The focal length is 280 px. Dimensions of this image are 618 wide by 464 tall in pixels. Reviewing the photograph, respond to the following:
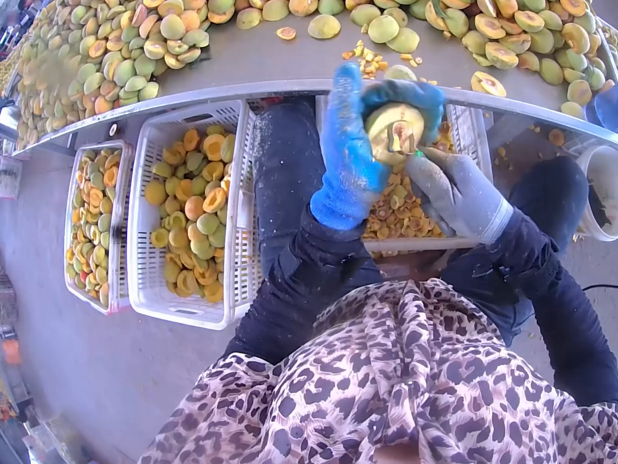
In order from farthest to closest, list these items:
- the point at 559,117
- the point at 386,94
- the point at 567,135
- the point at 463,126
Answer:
1. the point at 567,135
2. the point at 463,126
3. the point at 559,117
4. the point at 386,94

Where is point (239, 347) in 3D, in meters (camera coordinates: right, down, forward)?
(-0.076, 0.122, 0.272)

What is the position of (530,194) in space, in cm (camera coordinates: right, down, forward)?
(35.5, -5.9, 34.3)

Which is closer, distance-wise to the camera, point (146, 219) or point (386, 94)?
point (386, 94)

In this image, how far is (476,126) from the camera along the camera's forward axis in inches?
18.09

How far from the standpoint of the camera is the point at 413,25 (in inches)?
15.34

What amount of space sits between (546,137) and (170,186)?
1.206 metres

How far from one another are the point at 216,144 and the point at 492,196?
641 millimetres

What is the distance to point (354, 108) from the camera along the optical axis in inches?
7.80

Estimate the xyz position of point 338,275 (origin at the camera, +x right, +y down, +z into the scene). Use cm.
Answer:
(3.1, 4.6, 29.0)

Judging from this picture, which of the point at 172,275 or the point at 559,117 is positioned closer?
the point at 559,117

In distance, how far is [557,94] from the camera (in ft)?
1.049

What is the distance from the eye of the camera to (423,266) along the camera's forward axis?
0.680 metres

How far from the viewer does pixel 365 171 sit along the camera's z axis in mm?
226

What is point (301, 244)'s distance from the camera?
265 millimetres

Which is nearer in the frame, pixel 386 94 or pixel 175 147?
pixel 386 94

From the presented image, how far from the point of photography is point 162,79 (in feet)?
1.667

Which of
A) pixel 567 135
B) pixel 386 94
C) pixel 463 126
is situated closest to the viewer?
pixel 386 94

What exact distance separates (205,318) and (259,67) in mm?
533

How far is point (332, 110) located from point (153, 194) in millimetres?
680

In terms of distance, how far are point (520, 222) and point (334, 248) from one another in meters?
0.181

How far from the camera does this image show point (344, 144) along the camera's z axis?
207 millimetres

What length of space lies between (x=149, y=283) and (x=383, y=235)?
2.164ft
